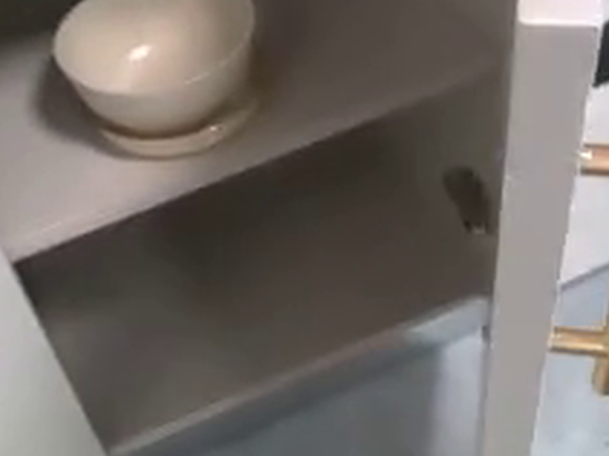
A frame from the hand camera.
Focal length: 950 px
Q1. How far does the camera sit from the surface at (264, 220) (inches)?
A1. 38.4 inches

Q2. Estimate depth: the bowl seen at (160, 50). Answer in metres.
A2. 0.700 metres

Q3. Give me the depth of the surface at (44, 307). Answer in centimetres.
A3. 90.8 centimetres

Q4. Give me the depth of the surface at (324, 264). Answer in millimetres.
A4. 942 millimetres

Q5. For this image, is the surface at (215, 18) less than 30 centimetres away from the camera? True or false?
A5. False

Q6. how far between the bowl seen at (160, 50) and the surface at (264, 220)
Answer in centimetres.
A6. 31.0 centimetres

